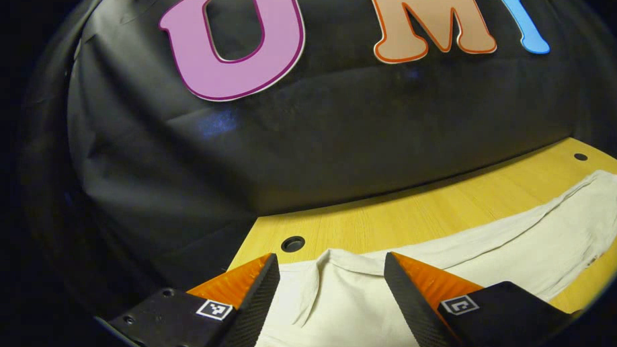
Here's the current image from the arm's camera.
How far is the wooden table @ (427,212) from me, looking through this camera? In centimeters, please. 39.6
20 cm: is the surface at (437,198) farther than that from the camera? yes
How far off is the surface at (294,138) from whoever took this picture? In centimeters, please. 40.0
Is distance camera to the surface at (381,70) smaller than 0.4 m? yes
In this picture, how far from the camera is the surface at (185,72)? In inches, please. 12.6
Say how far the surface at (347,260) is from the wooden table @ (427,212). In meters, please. 0.206
